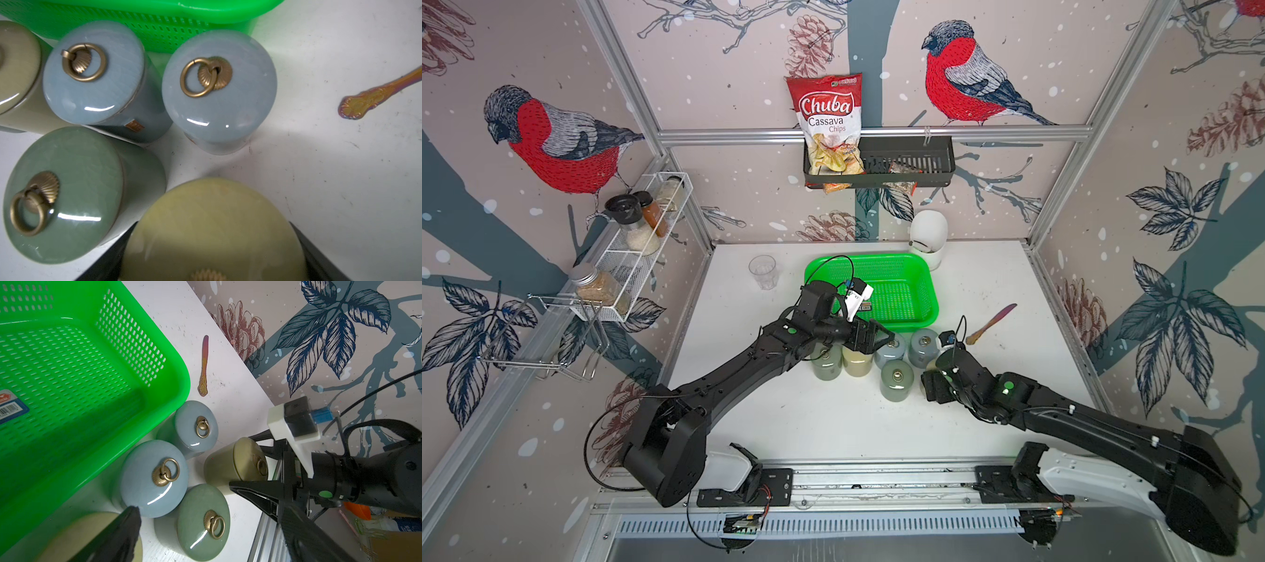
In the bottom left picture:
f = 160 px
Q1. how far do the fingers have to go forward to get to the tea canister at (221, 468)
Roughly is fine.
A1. Approx. 14 centimeters.

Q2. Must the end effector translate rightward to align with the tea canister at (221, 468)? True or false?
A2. true

